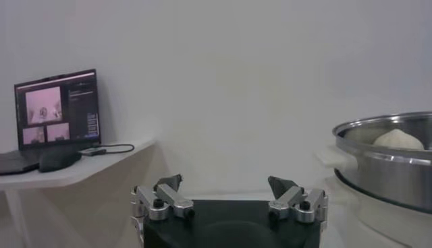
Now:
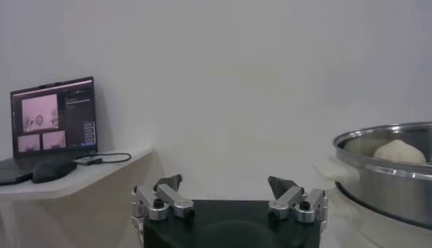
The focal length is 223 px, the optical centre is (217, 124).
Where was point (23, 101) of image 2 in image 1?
[27, 94]
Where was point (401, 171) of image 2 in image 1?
[398, 157]
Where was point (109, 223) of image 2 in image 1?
[113, 213]
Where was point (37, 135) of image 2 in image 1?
[41, 127]
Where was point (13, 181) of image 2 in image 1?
[20, 171]
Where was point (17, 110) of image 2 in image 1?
[21, 103]
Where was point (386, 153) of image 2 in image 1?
[385, 142]
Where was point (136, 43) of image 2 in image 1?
[138, 35]
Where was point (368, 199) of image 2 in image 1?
[366, 185]
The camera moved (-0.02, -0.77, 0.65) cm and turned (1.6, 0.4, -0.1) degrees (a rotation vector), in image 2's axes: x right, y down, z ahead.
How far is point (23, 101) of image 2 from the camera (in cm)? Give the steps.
Match in image 1: (27, 94)
Lens distortion: small
With the camera's turn undone = (27, 94) rotated by (-1.6, -0.4, 0.1) degrees = (25, 100)
Disparity in x = 25 - 23 = 2 px, too small to triangulate
Depth ≈ 80.4 cm
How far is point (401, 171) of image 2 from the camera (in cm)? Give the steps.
Match in image 1: (398, 157)
Lens distortion: small
With the camera's turn undone = (398, 157) rotated by (-1.6, -0.4, 0.1) degrees = (396, 164)
Disparity in y = 164 - 171 = -7 px, too small to triangulate
Depth ≈ 24.7 cm
